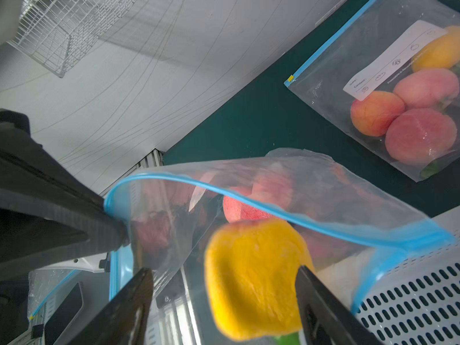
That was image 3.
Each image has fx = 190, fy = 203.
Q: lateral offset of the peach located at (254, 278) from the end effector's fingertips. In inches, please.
0.7 right
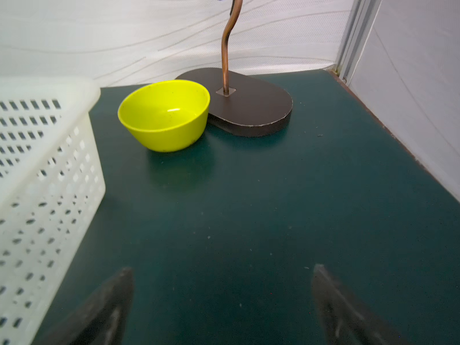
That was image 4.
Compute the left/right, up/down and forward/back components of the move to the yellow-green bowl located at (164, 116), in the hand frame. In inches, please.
3.5 left, 0.9 up, 9.3 forward
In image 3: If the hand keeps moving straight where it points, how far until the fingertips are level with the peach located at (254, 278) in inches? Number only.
0.4
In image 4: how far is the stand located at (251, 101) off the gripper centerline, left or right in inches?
1.8 right
